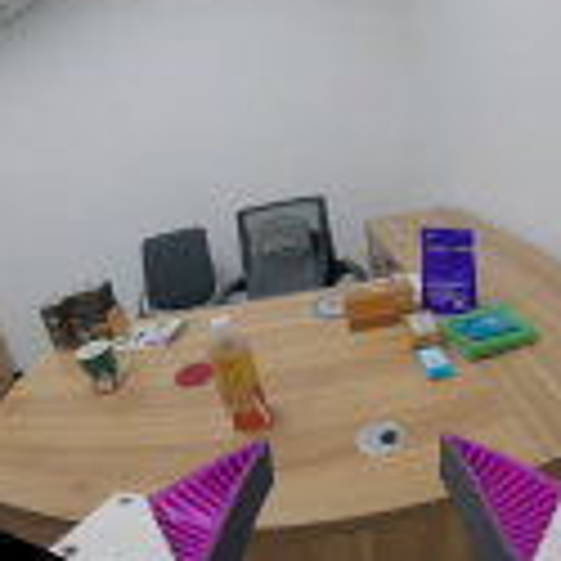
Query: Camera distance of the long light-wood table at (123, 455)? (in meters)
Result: Somewhere near 0.582 m.
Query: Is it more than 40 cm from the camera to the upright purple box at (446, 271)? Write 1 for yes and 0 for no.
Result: 1
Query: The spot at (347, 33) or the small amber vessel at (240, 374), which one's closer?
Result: That's the small amber vessel at (240, 374).
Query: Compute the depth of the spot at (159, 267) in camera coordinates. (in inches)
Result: 79.0 in, roughly.
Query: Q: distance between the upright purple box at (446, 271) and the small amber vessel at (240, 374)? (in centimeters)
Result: Somewhere around 49.4 cm.
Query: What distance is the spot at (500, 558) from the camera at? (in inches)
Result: Approximately 2.5 in.
